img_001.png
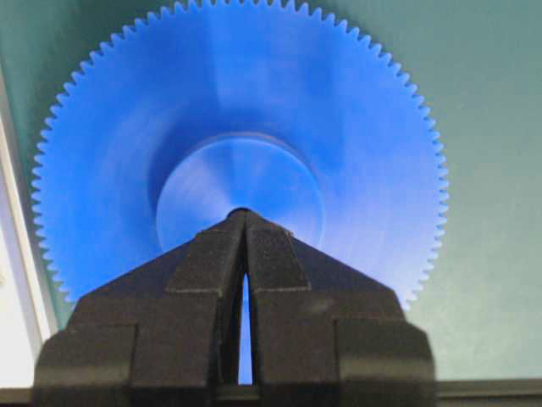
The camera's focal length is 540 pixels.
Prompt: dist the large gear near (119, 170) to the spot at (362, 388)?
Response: 152 mm

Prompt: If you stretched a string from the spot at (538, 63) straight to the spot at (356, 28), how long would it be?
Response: 75 mm

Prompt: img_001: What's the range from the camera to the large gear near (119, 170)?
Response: 206 mm

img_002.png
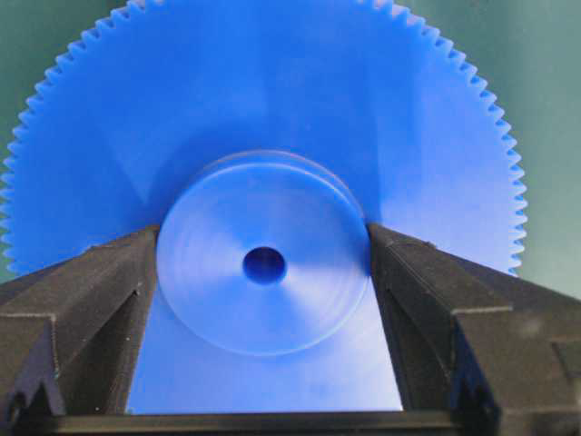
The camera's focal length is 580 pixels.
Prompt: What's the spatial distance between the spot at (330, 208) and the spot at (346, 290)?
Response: 25 mm

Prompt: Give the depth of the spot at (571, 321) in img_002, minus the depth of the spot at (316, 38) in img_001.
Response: -106 mm

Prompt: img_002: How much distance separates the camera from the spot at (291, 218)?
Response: 157 mm

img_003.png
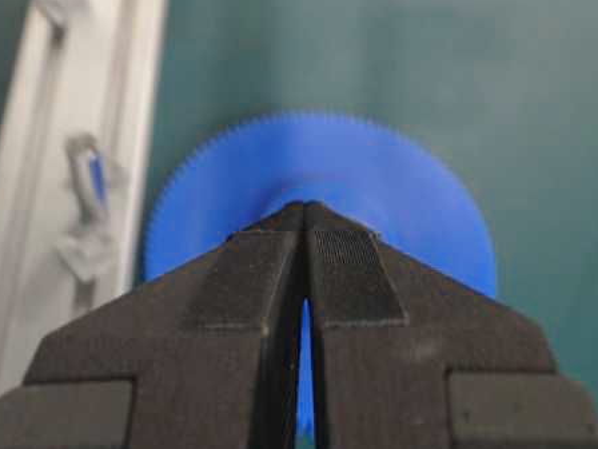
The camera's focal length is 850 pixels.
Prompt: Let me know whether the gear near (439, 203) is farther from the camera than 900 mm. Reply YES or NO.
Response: NO

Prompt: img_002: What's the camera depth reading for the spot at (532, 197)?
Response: 240 mm

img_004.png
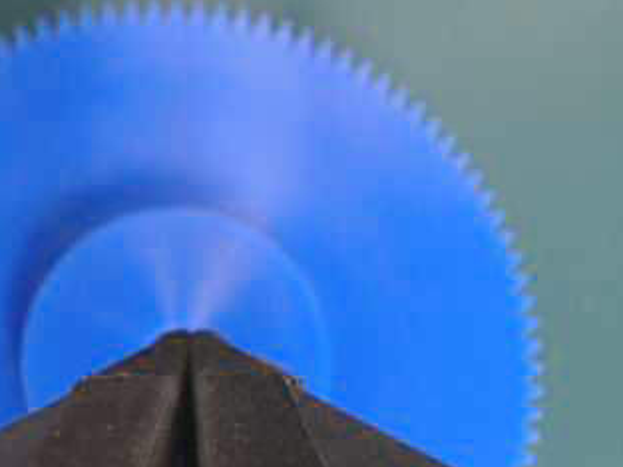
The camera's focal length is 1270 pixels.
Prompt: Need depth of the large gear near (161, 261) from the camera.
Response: 262 mm

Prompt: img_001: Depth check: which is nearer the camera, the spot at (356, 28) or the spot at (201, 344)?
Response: The spot at (201, 344)

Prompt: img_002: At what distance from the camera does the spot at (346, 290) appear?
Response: 164 mm

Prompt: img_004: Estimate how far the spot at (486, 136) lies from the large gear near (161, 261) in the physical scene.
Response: 86 mm

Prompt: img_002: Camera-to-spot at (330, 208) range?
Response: 156 mm

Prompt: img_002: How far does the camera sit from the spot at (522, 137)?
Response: 230 mm

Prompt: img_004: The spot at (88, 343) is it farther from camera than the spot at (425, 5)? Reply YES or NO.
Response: NO

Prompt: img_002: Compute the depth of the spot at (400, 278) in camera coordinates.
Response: 127 mm

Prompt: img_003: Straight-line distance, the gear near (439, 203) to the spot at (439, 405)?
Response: 316 mm

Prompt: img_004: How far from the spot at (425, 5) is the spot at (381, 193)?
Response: 51 mm

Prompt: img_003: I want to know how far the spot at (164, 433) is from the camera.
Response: 90 mm

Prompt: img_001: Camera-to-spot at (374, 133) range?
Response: 205 mm

